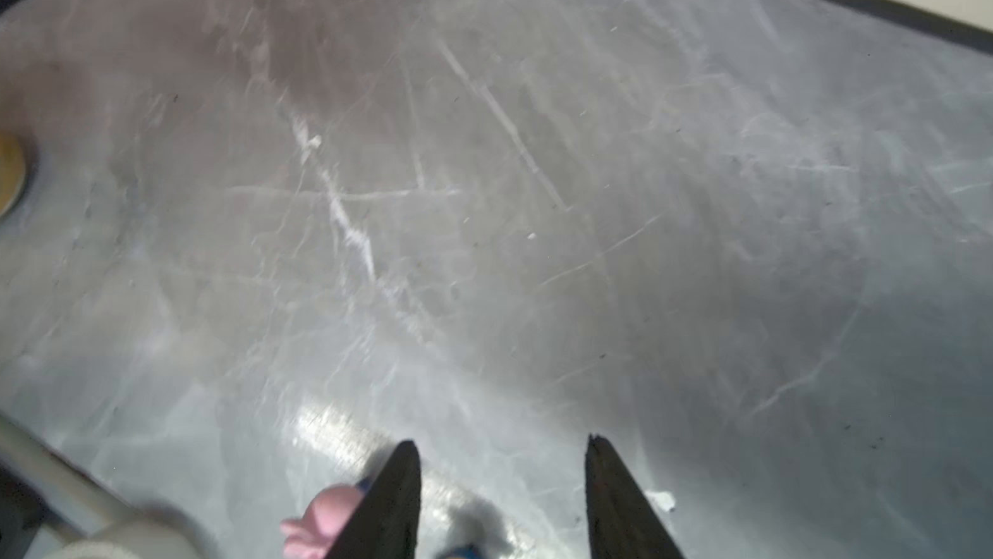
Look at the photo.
Prompt: Ignoring left-right and up-down, how far ahead of the fingers along the gripper's axis is the pink-hatted figurine? [centimeters] No need to be exact. Don't use digits.
Response: three centimetres

Prompt: sideways and vertical correction to aim the gripper at the pink-hatted figurine? [centimeters] No need to be exact. Don't use digits.
Response: eight centimetres to the left, nine centimetres down

